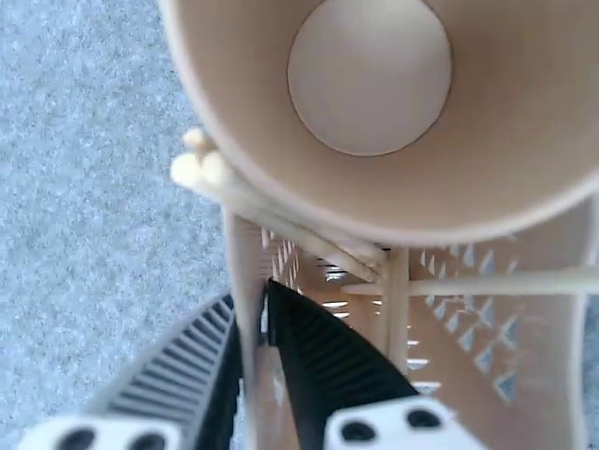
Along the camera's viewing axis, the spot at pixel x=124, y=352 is 301mm out.
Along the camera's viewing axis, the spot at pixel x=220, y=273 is 274mm out.
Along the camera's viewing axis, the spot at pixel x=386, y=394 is 85mm out.
